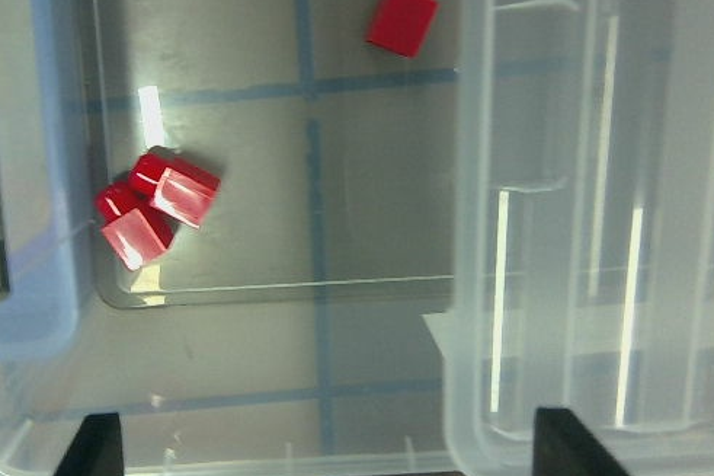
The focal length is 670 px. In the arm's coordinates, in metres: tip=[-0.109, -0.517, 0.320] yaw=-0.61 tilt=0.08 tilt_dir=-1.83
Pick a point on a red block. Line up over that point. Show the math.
Red block: pixel (407, 8)
Spot straight below the gripper: (279, 177)
Offset right in the image ≈ 0.082 m
Offset up in the image ≈ 0.112 m
Image right, in the arm's axes = (cos(yaw), sin(yaw)) = (cos(-0.61), sin(-0.61)) = (0.820, -0.573)
Image up, in the arm's axes = (-sin(yaw), cos(yaw)) = (0.573, 0.820)
Move = offset right × image right + offset up × image up = 0.082 × (0.820, -0.573) + 0.112 × (0.573, 0.820) = (0.131, 0.045) m
Goal = tip + move = (-0.109, -0.517) + (0.131, 0.045) = (0.022, -0.472) m
Length of the move = √(0.131² + 0.045²) = 0.139 m
Lined up before the move (within 0.02 m)? 0.139 ≥ 0.02, so no
